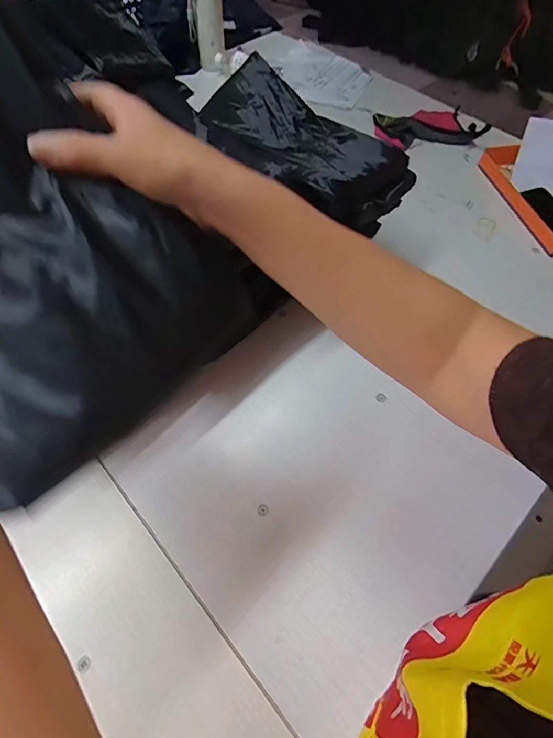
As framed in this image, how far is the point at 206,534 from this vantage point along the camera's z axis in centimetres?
48.2

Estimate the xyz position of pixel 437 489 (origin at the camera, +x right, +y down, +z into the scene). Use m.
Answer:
(0.215, 0.160, 0.514)

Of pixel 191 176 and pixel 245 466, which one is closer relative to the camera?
pixel 191 176

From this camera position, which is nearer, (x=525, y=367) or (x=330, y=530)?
(x=525, y=367)

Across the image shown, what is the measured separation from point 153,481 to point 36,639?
0.299 metres

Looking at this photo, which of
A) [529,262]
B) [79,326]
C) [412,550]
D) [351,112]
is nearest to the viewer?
[79,326]

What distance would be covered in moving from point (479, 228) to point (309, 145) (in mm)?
429

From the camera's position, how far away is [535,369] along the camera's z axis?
0.763ft

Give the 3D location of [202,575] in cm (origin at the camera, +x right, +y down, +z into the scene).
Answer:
(-8.7, 24.5, 45.7)

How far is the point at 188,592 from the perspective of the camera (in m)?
0.447

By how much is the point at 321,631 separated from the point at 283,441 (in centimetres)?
22.7

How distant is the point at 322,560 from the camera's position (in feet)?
1.557

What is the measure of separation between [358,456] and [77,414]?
41.2 cm

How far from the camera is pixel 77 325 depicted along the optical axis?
8.55 inches

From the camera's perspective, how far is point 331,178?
49.5cm

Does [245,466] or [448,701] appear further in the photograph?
[245,466]

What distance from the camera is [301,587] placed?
1.505ft

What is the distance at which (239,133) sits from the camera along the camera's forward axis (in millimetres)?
546

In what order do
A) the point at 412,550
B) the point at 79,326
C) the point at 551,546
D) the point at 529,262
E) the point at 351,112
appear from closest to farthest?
the point at 79,326, the point at 551,546, the point at 412,550, the point at 529,262, the point at 351,112

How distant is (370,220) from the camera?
0.538 m

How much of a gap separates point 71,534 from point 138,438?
0.136 meters

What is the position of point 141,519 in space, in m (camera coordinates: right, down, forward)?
(-0.171, 0.189, 0.485)

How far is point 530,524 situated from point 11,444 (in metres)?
0.497
